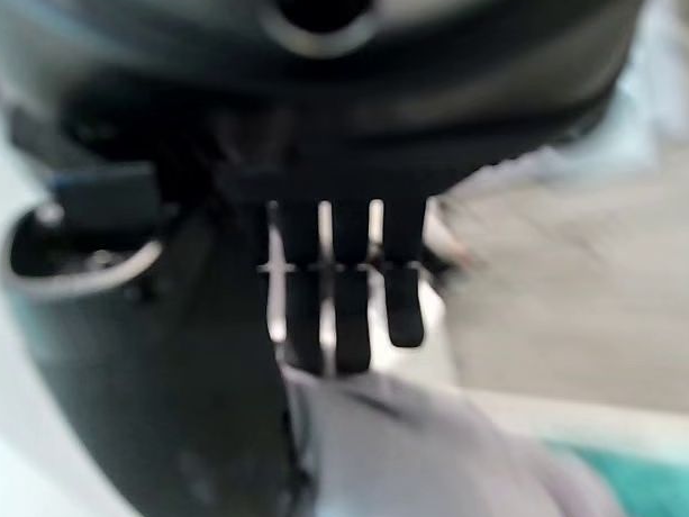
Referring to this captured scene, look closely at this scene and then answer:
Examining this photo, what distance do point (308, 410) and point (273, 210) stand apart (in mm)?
57

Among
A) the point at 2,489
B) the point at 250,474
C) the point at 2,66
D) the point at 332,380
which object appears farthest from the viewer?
the point at 2,489

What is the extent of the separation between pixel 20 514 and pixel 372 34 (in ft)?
0.938

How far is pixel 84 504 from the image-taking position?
7.72 inches

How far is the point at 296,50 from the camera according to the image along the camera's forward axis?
4.4 cm

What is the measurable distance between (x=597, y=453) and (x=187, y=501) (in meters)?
0.289

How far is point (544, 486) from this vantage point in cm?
11.4

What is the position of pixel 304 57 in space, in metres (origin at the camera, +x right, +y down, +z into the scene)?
(-0.005, -0.026, 0.045)

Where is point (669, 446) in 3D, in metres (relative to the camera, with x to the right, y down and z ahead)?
(0.225, 0.131, 0.225)

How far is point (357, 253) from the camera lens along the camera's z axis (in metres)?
0.112

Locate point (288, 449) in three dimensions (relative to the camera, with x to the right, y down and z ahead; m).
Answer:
(-0.012, 0.042, 0.074)

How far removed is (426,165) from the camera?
61 mm

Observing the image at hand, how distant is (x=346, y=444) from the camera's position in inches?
3.16

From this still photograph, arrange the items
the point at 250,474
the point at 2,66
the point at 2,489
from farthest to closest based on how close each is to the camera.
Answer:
the point at 2,489 → the point at 250,474 → the point at 2,66

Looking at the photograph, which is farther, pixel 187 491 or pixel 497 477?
pixel 497 477

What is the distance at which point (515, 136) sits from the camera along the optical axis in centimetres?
5.6

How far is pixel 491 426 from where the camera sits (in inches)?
4.37

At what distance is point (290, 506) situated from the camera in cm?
7.8

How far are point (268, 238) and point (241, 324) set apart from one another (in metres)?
0.047

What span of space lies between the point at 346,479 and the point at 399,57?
0.087 m

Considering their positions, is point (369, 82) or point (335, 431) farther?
point (335, 431)
